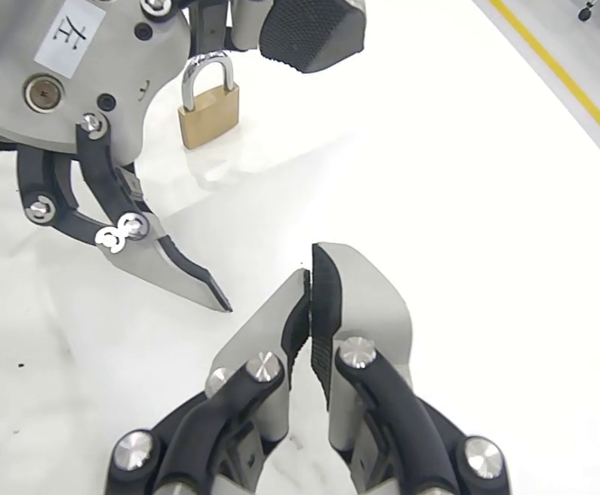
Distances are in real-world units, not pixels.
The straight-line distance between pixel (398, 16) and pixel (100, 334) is 39 cm.
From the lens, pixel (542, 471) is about 19 cm away.
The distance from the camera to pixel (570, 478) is 19 cm.
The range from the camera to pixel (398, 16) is 36 cm.
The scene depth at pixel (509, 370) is 22 cm.
